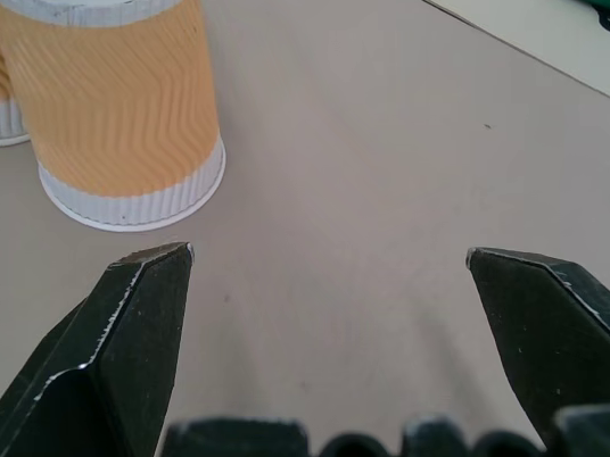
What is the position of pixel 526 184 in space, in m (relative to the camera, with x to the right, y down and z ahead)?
(0.109, -0.022, 0.221)

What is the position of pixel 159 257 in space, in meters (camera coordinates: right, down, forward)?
(-0.027, 0.005, 0.084)

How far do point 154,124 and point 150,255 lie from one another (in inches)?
2.87

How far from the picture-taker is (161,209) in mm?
172

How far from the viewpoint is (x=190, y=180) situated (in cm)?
17.1

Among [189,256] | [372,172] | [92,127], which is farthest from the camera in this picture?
[372,172]

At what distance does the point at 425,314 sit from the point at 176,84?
0.400 ft

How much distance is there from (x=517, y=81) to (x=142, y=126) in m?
0.226

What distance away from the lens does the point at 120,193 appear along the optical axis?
6.39 inches

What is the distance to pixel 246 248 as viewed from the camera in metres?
0.175

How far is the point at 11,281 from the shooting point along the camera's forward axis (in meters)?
0.151

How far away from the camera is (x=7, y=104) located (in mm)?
175

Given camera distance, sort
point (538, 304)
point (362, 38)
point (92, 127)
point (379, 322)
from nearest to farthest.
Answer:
point (538, 304) < point (92, 127) < point (379, 322) < point (362, 38)

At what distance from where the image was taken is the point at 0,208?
0.165m

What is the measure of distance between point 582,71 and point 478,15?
0.076 metres

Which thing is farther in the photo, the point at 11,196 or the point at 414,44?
the point at 414,44

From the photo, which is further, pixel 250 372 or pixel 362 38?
pixel 362 38

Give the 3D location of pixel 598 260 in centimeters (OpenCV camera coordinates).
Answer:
(13.3, 1.5, 20.2)

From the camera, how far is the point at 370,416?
14.8 centimetres

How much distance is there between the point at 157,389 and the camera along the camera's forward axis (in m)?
0.075

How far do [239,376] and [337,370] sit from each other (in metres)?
0.034

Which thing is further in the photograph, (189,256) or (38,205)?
(38,205)

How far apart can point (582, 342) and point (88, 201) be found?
0.158 m
